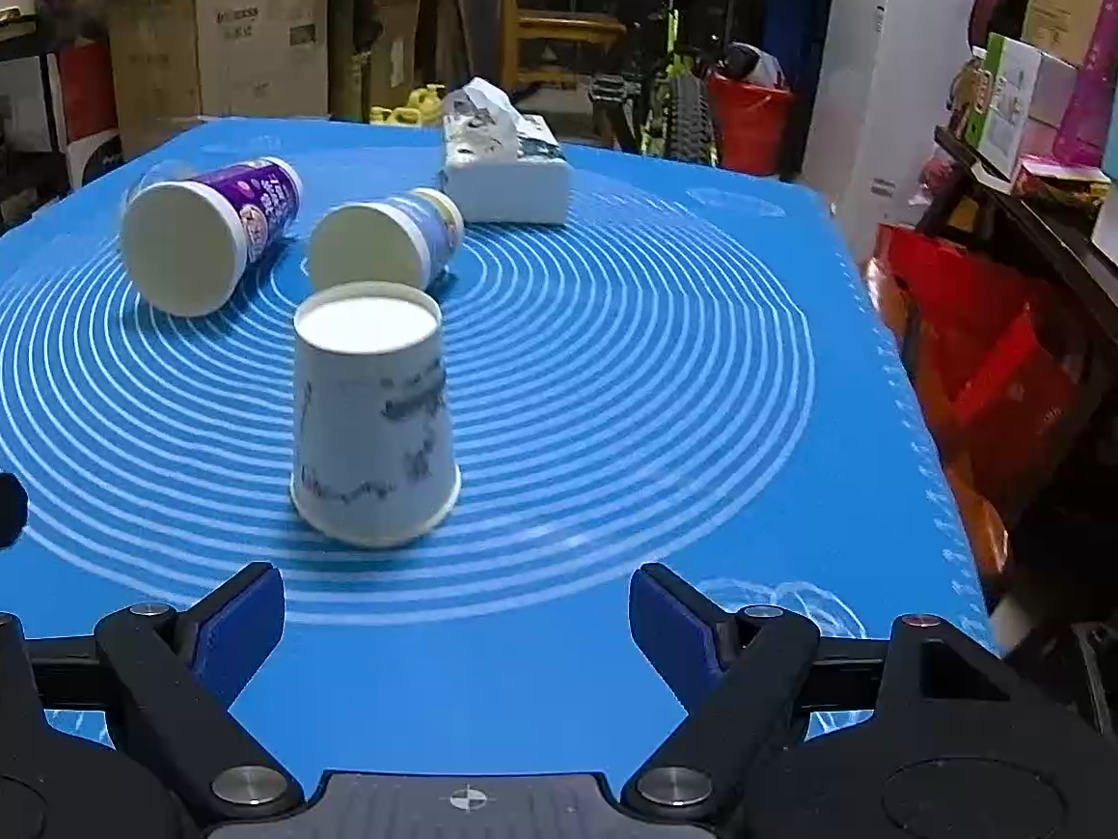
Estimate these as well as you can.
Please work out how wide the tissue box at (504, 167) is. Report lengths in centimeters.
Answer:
8.4 centimeters.
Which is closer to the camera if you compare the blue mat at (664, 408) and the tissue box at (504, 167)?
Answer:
The blue mat.
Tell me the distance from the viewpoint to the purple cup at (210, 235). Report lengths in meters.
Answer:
0.362 meters.
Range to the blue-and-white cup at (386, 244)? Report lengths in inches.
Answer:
14.1 inches.
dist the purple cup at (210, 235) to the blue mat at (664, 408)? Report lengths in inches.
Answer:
9.8 inches.
